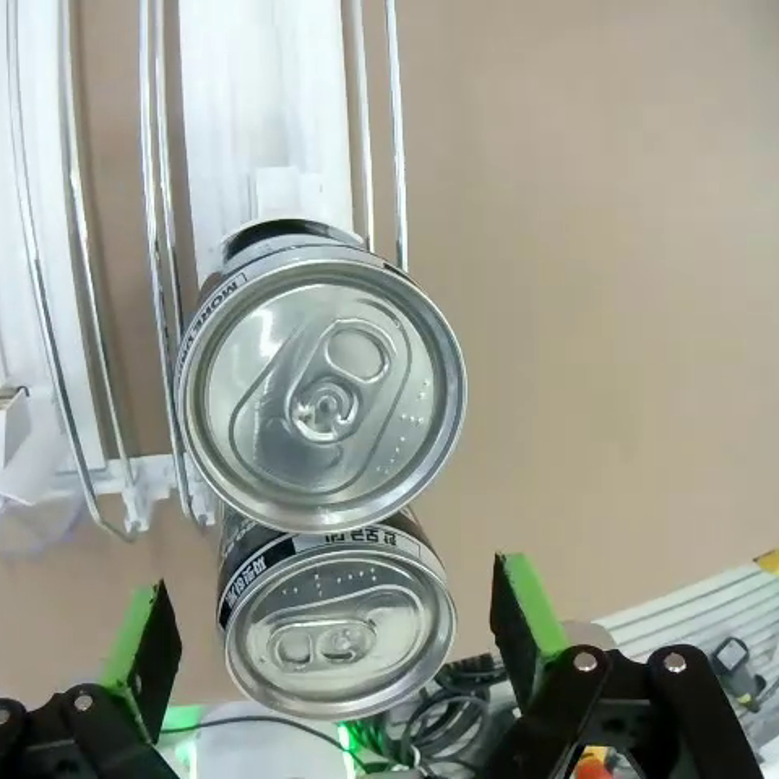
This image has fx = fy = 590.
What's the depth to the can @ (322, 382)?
10.7 centimeters
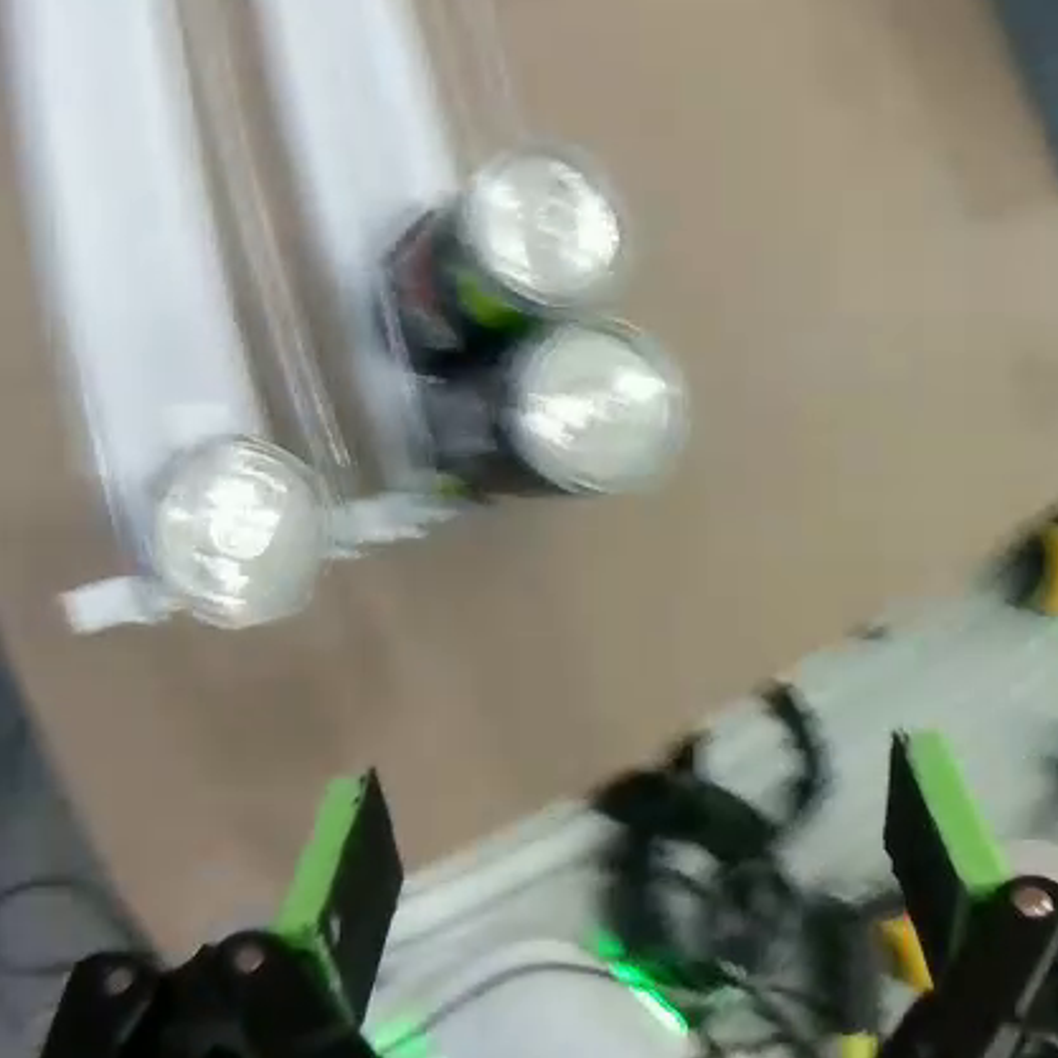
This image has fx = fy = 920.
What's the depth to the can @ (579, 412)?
28.0 centimeters
